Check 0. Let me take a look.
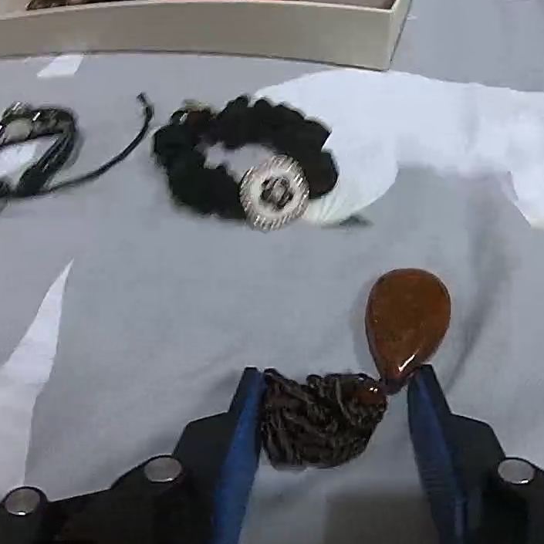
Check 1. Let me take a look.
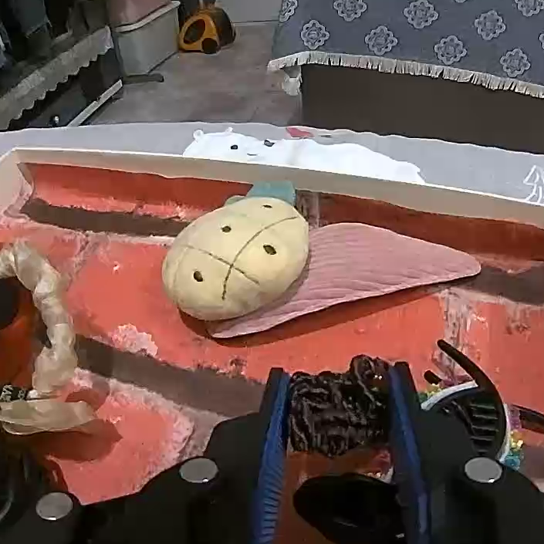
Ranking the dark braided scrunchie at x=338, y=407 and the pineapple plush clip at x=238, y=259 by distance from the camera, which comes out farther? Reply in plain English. My answer is the pineapple plush clip.
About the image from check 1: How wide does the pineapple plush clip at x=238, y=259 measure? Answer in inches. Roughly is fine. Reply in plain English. Close to 2 inches.
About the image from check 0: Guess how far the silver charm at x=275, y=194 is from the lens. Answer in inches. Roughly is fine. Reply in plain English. The silver charm at x=275, y=194 sits about 6 inches away.
